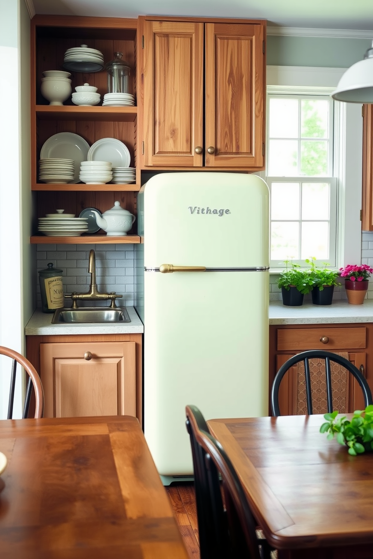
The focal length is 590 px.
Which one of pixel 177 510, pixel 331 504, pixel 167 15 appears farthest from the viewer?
pixel 167 15

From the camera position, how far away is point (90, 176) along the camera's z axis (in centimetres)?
333

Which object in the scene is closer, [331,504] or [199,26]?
[331,504]

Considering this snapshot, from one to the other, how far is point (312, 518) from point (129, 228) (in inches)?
95.5

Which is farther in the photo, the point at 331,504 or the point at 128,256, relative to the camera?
the point at 128,256

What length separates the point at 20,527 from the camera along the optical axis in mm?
1109

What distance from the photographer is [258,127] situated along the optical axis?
3.31 metres

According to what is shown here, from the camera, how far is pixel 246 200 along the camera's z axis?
2.86 m

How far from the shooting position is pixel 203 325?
9.43 ft

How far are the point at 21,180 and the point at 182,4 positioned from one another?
1.25m

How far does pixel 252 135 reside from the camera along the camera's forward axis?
332 cm

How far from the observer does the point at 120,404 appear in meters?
3.05

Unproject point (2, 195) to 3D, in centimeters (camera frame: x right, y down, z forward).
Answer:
(-87, -40, 280)

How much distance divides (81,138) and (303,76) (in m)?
1.42

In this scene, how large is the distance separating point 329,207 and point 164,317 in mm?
1555

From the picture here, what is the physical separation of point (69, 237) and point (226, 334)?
104cm

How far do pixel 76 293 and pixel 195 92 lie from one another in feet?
4.35

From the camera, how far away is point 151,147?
3.25 m

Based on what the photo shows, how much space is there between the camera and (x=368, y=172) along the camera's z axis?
12.2ft

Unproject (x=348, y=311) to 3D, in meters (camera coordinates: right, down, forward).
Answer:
(0.91, 0.18, 3.33)

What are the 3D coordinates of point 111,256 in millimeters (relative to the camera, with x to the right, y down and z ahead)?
(-470, -146, 3695)

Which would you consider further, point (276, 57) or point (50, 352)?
point (276, 57)

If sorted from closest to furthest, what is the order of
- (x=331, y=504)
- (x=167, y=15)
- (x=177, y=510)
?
(x=331, y=504), (x=177, y=510), (x=167, y=15)
